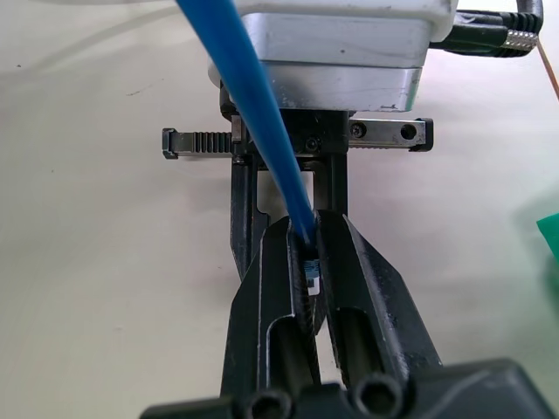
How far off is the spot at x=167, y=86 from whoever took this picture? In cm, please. About 21.0 cm from the camera.
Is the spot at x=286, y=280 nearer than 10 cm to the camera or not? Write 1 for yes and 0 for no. 1
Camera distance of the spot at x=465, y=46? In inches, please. 3.9 in, roughly.
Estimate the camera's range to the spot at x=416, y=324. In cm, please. Around 6.1 cm.
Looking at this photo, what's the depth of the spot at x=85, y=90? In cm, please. About 20.9 cm from the camera.
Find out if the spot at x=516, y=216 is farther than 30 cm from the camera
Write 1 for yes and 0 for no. 0
